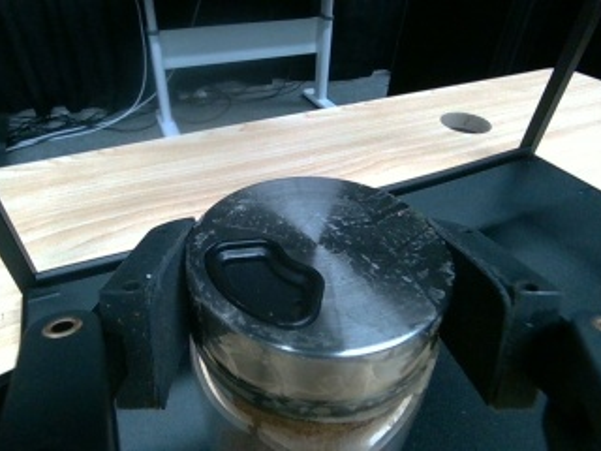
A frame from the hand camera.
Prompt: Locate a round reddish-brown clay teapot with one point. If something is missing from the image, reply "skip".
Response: skip

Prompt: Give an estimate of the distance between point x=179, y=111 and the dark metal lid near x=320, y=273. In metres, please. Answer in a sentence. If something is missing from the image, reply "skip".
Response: Point x=179, y=111 and the dark metal lid near x=320, y=273 sit about 2.1 m from each other.

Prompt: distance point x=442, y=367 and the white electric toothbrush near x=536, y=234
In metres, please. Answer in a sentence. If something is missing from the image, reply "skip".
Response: skip

